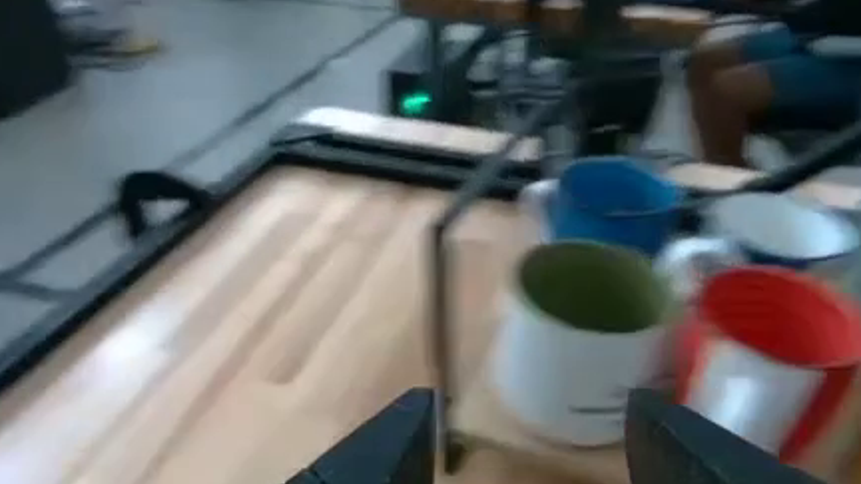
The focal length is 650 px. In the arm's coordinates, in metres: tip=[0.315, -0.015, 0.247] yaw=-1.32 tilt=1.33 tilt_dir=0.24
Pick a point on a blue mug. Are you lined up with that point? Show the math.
Blue mug: at (638, 212)
Where the gripper would land if it went straight down: below the picture
Offset right in the picture ~ 0.093 m
Offset up in the picture ~ 0.288 m
Picture right, in the arm's axes = (cos(yaw), sin(yaw)) = (cos(-1.32), sin(-1.32)) = (0.248, -0.969)
Picture up, in the arm's axes = (-sin(yaw), cos(yaw)) = (0.969, 0.248)
Move = offset right * picture right + offset up * picture up = 0.093 * (0.248, -0.969) + 0.288 * (0.969, 0.248) = (0.302, -0.019) m
Goal = tip + move = (0.315, -0.015) + (0.302, -0.019) = (0.617, -0.034) m
Distance to move = sqrt(0.302**2 + (-0.019)**2) = 0.303 m
Lined up (within 0.02 m)? 0.303 >= 0.02, so no
